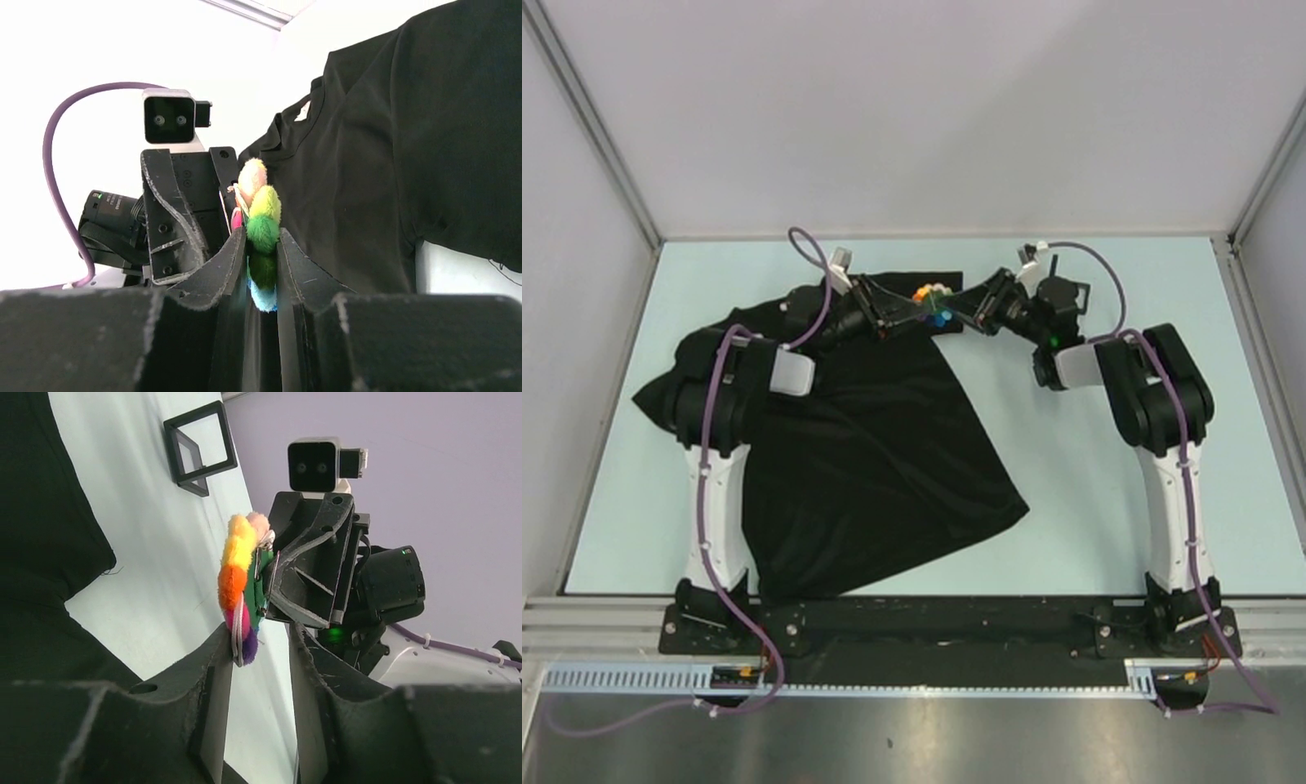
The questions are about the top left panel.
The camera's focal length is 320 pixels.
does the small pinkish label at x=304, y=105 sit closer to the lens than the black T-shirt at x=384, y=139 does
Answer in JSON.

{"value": false}

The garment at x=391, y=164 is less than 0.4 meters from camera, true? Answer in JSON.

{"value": true}

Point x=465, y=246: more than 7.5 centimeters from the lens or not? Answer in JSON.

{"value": true}

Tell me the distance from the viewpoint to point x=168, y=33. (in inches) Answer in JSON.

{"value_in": 24.8}

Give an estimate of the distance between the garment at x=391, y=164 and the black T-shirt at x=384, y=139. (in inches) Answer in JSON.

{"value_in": 1.0}

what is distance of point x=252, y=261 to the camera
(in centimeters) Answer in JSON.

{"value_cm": 13.1}

